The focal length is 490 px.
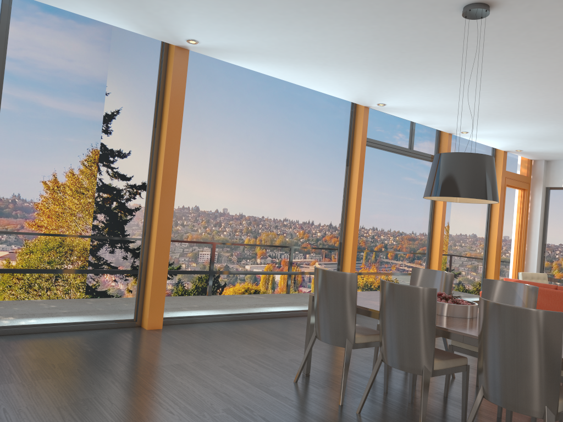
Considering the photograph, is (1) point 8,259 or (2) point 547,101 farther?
(2) point 547,101

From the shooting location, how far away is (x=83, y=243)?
5054mm

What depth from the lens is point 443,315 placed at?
12.0 ft

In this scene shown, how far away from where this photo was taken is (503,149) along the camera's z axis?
382 inches

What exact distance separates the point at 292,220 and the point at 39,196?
322 centimetres

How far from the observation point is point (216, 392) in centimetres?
361

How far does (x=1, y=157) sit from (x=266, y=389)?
127 inches

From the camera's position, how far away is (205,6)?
14.2 ft

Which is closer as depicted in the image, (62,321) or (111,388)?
(111,388)

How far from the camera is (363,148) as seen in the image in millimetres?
7327

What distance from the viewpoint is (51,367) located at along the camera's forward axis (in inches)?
151

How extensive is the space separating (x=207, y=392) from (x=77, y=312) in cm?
214

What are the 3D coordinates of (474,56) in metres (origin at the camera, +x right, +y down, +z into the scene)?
(1.95, -1.52, 4.94)

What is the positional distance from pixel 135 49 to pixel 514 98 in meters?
4.68

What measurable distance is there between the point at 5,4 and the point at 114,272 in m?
2.80

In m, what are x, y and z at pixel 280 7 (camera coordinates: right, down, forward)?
(-0.01, -1.72, 4.22)

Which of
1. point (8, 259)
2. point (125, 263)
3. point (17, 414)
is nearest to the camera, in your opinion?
point (17, 414)

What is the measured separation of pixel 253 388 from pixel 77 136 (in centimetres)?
307

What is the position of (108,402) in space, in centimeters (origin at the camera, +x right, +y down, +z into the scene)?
(-116, 131, 325)

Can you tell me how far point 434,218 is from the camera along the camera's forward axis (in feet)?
28.7

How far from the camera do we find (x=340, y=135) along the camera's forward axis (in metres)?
7.29

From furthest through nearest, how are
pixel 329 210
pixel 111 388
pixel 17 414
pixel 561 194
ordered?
pixel 561 194 > pixel 329 210 > pixel 111 388 > pixel 17 414

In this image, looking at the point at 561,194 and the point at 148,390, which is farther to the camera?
the point at 561,194
